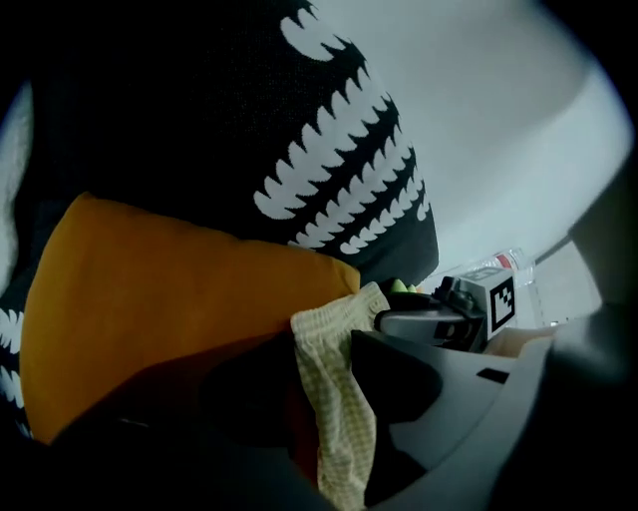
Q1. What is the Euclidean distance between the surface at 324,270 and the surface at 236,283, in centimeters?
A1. about 10 cm

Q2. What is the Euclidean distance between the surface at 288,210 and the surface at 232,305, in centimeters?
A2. about 10 cm

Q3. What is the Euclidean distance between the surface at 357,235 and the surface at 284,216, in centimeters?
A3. about 11 cm

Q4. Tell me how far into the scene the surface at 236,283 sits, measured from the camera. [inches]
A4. about 4 in

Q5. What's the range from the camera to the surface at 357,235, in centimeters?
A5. about 21 cm

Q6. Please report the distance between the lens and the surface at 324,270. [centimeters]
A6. about 18 cm

